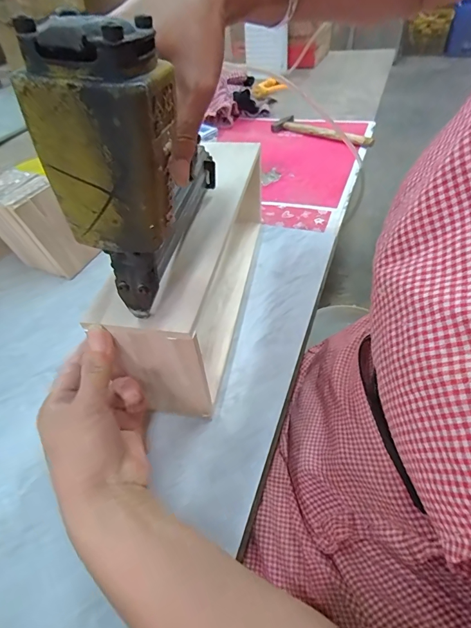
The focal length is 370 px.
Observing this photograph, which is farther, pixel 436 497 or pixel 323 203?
pixel 323 203

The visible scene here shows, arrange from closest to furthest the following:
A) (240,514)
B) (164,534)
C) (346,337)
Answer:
(164,534)
(240,514)
(346,337)

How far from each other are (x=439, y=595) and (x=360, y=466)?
0.091 metres

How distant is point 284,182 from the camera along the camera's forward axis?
69.6 centimetres

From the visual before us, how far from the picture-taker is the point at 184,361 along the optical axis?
0.932ft

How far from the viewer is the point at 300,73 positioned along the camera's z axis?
4.040 ft

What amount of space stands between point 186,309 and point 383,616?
0.262m

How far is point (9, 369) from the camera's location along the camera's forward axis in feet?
1.335

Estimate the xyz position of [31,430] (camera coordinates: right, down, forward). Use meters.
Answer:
(-0.199, 0.114, 0.358)

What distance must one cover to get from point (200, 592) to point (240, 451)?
0.402ft

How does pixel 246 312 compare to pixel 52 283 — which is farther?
pixel 52 283

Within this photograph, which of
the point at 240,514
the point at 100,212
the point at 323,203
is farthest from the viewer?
the point at 323,203

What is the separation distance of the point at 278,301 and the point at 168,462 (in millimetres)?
226

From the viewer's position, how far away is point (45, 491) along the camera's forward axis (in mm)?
311

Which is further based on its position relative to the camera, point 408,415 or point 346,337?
point 346,337

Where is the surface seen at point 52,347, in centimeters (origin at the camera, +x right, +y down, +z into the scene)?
(-21.3, 3.9, 42.6)

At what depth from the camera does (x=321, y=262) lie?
0.498 meters

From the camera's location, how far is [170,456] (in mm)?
327

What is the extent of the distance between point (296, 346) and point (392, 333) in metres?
0.218

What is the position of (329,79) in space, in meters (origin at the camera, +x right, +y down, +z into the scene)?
(0.293, -0.728, 1.136)

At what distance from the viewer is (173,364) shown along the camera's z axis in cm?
29.0

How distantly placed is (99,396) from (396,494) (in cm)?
23.0

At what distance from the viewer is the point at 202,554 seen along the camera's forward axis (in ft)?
0.741
